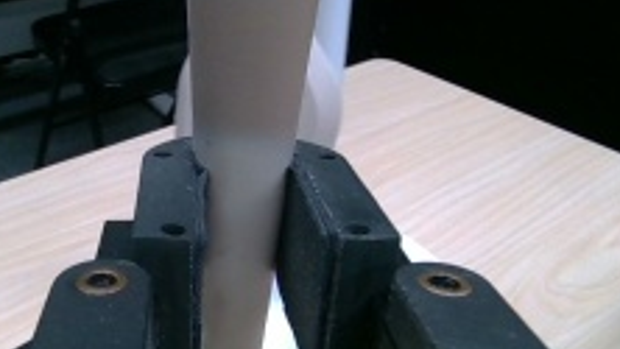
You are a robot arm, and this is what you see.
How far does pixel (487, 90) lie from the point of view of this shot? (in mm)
Approximately 1589 mm

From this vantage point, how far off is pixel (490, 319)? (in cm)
Approximately 7.3 cm

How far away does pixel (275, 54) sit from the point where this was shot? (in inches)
Approximately 3.3 in

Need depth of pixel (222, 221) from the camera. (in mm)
Approximately 98 mm

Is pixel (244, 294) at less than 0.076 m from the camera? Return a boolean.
False

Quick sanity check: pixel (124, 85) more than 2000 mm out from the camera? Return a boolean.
False

